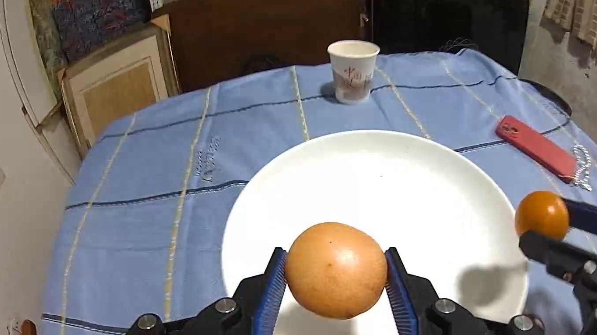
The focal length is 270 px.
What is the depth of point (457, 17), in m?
1.012
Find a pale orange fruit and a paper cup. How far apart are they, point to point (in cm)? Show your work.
Pale orange fruit: pixel (336, 270), depth ~ 9.8 cm
Paper cup: pixel (352, 72), depth ~ 34.9 cm
Offset in the image plane ~ 19.3 cm
Depth offset = 34.9 - 9.8 = 25.1 cm
Total distance = sqrt(offset in the image plane**2 + depth offset**2) = sqrt(19.3**2 + 25.1**2) = 31.7 cm
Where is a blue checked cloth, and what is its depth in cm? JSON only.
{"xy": [141, 172], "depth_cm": 30.5}
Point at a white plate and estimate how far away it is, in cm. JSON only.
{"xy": [382, 172], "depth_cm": 28.6}
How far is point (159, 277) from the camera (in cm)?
21.1
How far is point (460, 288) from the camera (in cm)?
19.9
